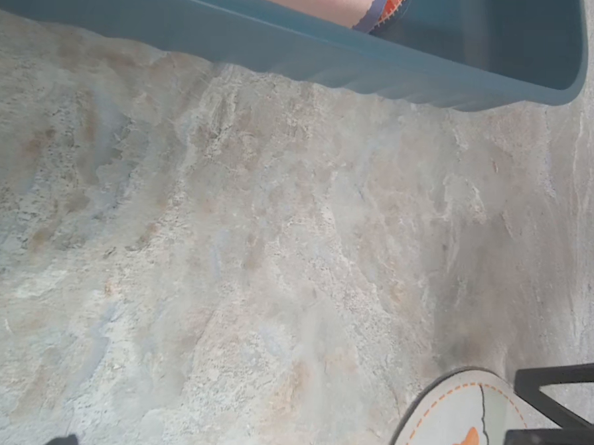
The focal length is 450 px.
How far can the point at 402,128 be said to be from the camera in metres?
0.272

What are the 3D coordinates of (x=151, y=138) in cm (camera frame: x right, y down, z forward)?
(-6.1, -3.3, 18.5)

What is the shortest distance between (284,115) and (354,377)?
0.133 meters

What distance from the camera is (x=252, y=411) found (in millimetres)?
206

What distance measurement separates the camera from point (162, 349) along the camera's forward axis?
0.184 meters

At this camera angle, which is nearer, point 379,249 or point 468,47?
point 379,249

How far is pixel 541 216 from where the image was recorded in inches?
14.15

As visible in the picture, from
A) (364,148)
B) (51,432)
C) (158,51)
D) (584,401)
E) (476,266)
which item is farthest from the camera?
(584,401)

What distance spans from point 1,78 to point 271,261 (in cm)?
12.8

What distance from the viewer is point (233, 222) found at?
0.670 feet

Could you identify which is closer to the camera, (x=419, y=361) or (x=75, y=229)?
(x=75, y=229)

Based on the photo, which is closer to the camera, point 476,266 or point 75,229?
point 75,229

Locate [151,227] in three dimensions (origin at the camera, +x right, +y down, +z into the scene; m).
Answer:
(-0.060, 0.002, 0.183)

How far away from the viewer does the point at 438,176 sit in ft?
0.947

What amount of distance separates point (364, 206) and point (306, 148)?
0.048 metres

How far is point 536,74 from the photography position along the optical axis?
0.285 m

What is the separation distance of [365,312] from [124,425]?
0.128 m

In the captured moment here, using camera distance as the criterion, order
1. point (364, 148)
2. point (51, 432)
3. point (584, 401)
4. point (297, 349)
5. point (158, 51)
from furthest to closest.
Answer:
point (584, 401) > point (364, 148) > point (297, 349) > point (158, 51) > point (51, 432)

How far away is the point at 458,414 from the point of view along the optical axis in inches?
11.22

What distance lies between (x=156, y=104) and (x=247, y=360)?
0.370 feet

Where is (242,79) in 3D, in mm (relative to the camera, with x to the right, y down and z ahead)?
(-26, -65, 211)

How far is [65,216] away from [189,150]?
5.5 centimetres

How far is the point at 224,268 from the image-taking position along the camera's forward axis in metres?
0.201
